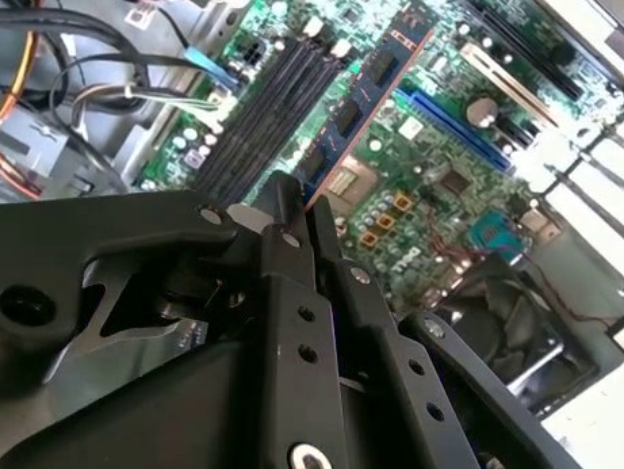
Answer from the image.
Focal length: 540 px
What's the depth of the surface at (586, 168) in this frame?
384 millimeters
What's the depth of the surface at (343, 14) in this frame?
325 millimeters
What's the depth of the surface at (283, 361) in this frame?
77 millimeters
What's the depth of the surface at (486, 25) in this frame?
334 millimeters
